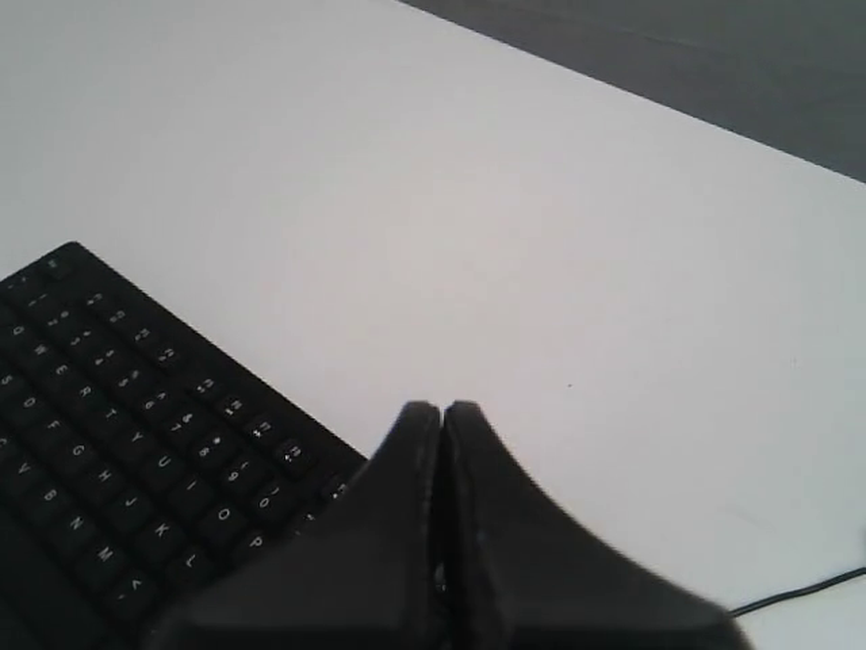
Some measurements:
What's the approach distance from the fingertips to the keyboard at x=157, y=466? Round it.
Answer: Roughly 6 in.
How far left/right must the TCP travel to sit in line with the keyboard at x=157, y=466? Round it.
Answer: 5 in to the left, approximately.
